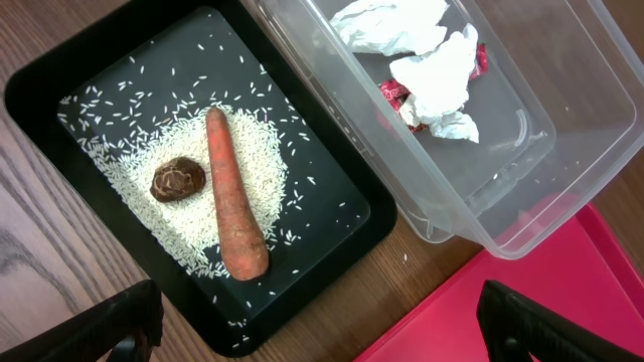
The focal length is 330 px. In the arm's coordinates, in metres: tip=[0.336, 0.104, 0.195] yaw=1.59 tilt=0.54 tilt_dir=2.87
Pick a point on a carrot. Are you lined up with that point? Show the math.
Carrot: at (245, 251)
Spot straight below the gripper: (282, 232)
Gap right in the picture: about -0.031 m
Gap up in the picture: about -0.011 m
Picture right, in the arm's axes = (cos(yaw), sin(yaw)) = (cos(1.59), sin(1.59)) = (-0.019, 1.000)
Picture up, in the arm's axes = (-sin(yaw), cos(yaw)) = (-1.000, -0.019)
Move = gap right * picture right + gap up * picture up = -0.031 * (-0.019, 1.000) + (-0.011) * (-1.000, -0.019) = (0.012, -0.031) m
New position = tip + move = (0.336, 0.104) + (0.012, -0.031) = (0.348, 0.073) m
Length of the move = sqrt(0.012^2 + (-0.031)^2) = 0.033 m
Lined up (within 0.02 m)? 0.033 >= 0.02, so no
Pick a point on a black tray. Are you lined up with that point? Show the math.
Black tray: at (153, 30)
Spot straight below the gripper: (282, 232)
Gap right in the picture: about -0.116 m
Gap up in the picture: about 0.173 m
Picture right, in the arm's axes = (cos(yaw), sin(yaw)) = (cos(1.59), sin(1.59)) = (-0.019, 1.000)
Picture up, in the arm's axes = (-sin(yaw), cos(yaw)) = (-1.000, -0.019)
Move = gap right * picture right + gap up * picture up = -0.116 * (-0.019, 1.000) + 0.173 * (-1.000, -0.019) = (-0.171, -0.119) m
New position = tip + move = (0.336, 0.104) + (-0.171, -0.119) = (0.165, -0.015) m
Length of the move = sqrt((-0.171)^2 + (-0.119)^2) = 0.208 m
Lined up (within 0.02 m)? 0.208 >= 0.02, so no
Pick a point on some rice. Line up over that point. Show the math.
Rice: at (179, 221)
Spot straight below the gripper: (282, 232)
Gap right in the picture: about -0.089 m
Gap up in the picture: about 0.009 m
Picture right, in the arm's axes = (cos(yaw), sin(yaw)) = (cos(1.59), sin(1.59)) = (-0.019, 1.000)
Picture up, in the arm's axes = (-sin(yaw), cos(yaw)) = (-1.000, -0.019)
Move = gap right * picture right + gap up * picture up = -0.089 * (-0.019, 1.000) + 0.009 * (-1.000, -0.019) = (-0.007, -0.089) m
New position = tip + move = (0.336, 0.104) + (-0.007, -0.089) = (0.329, 0.015) m
Length of the move = sqrt((-0.007)^2 + (-0.089)^2) = 0.089 m
Already lined up (within 0.02 m)? 0.089 >= 0.02, so no
